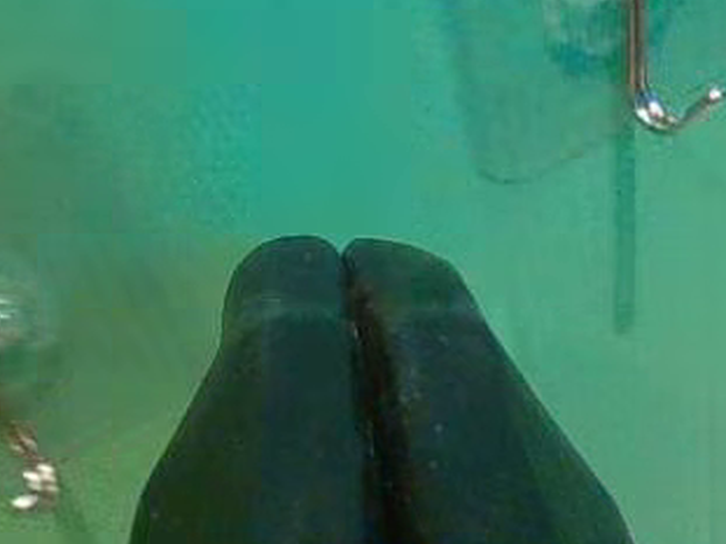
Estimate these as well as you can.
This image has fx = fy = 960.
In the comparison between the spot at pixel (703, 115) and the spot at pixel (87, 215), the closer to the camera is the spot at pixel (87, 215).
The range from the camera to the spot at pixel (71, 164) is 0.122 m.
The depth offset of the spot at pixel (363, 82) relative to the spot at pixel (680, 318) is -0.060 m.
